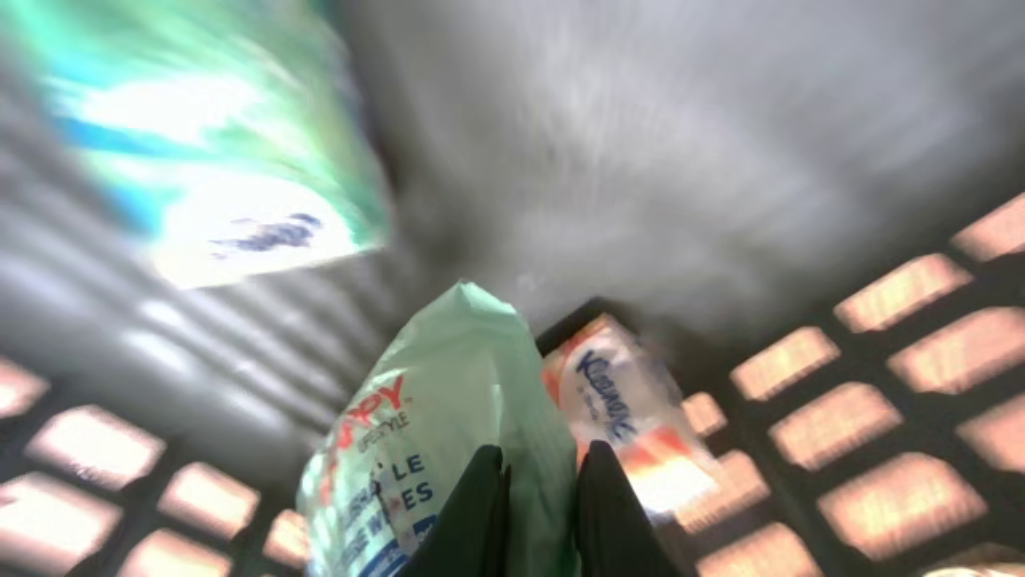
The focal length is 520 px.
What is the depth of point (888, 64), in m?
0.136
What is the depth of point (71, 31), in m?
0.092
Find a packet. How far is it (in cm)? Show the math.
Pixel: (610, 385)
Endpoints: (582, 331), (675, 508)
Span in the image = √((675 − 582)² + (508 − 331)²) = 200 px
True span ≈ 5.5 cm
Depth = focal length × true span ÷ span in the image = 520 × 5.5 ÷ 200 = 14.3 cm
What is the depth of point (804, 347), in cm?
15.5
